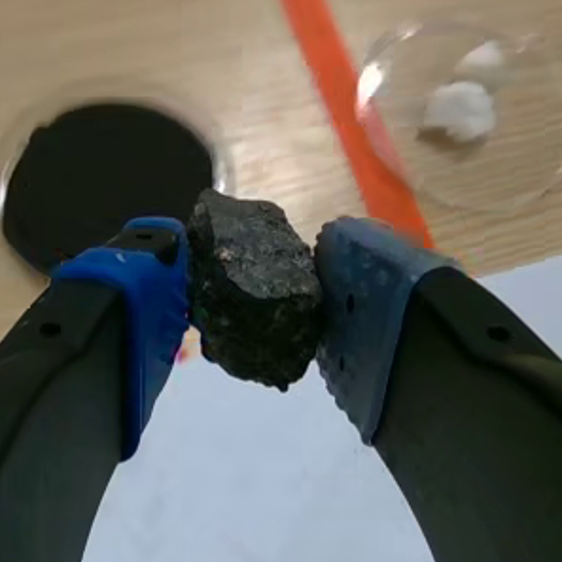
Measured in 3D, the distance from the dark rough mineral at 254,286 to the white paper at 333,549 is 132 mm.
